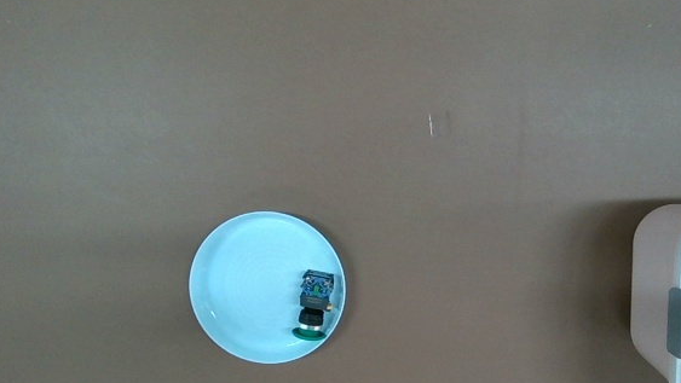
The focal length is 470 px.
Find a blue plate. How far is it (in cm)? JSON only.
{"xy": [243, 297], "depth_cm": 56.9}
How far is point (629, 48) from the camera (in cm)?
53.3
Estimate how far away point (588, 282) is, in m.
0.57
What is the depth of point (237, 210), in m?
0.56
